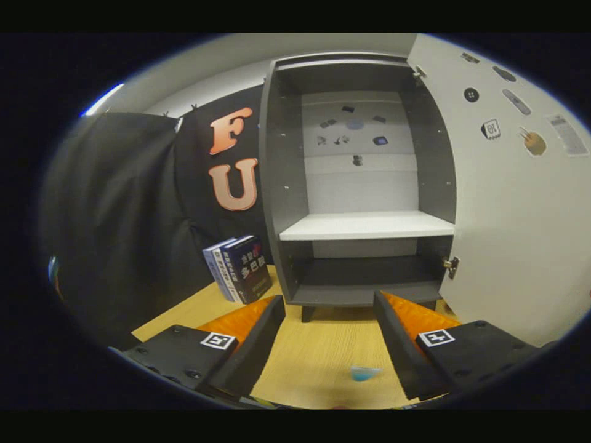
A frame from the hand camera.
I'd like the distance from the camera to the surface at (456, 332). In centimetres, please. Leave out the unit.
5.5
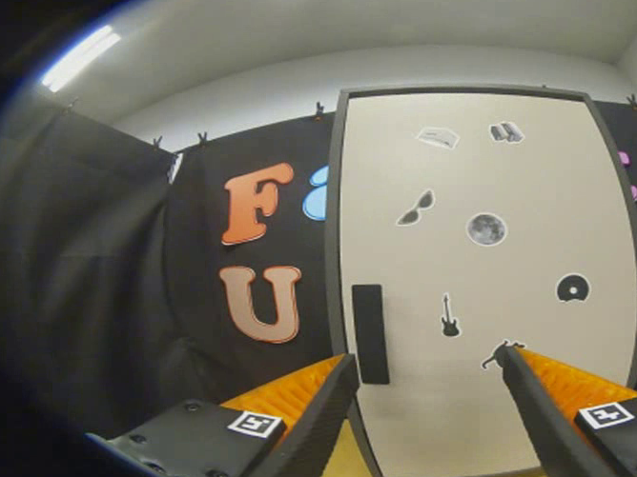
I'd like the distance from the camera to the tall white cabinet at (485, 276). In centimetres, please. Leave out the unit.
29.2
